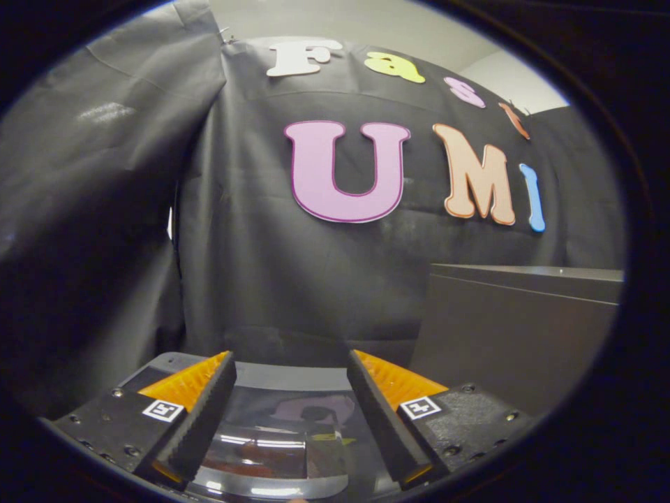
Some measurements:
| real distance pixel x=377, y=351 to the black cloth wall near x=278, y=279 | 0.282m |
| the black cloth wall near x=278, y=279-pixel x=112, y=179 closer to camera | pixel x=112, y=179 |
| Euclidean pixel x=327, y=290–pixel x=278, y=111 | 0.478m |
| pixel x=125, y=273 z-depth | 0.277m |
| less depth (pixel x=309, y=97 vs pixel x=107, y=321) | pixel x=107, y=321 |
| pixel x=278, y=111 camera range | 0.432m |
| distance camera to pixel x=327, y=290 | 0.441m |
